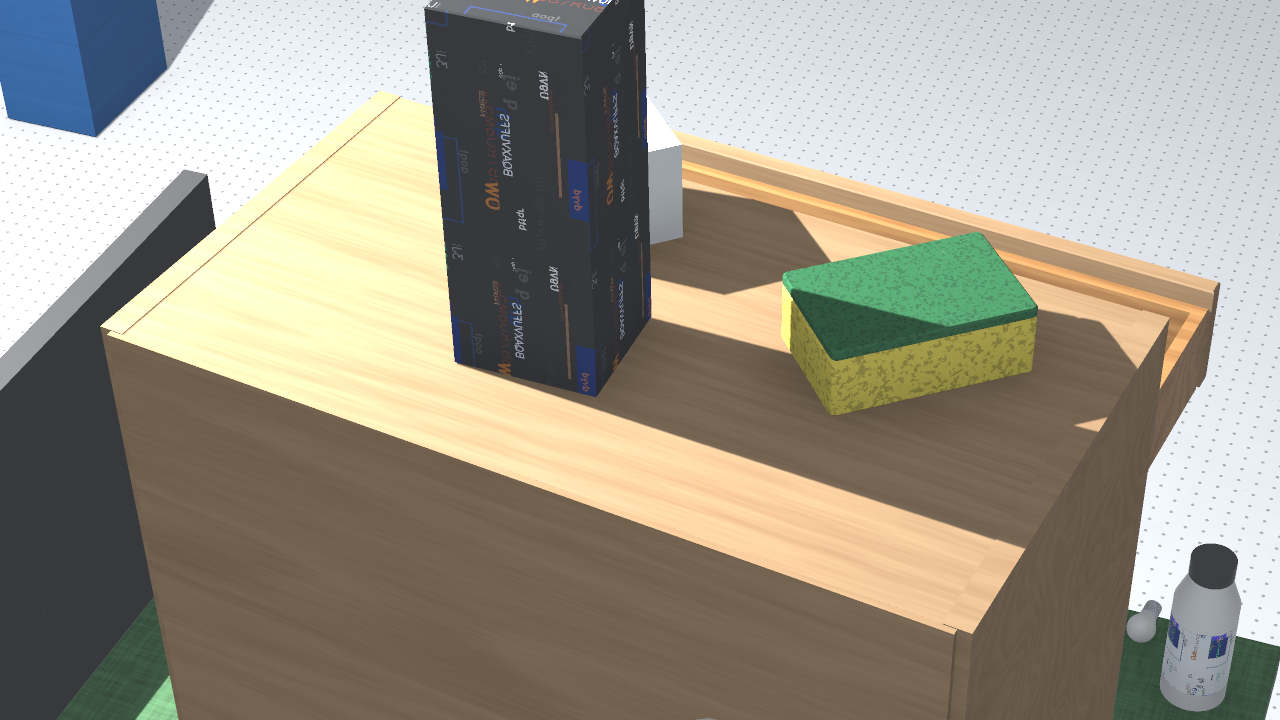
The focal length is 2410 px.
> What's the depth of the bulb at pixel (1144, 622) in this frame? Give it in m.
1.66 m.
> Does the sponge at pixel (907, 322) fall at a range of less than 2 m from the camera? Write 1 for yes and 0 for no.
1
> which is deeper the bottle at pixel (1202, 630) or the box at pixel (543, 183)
The bottle.
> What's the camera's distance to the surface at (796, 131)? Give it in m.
3.41 m.
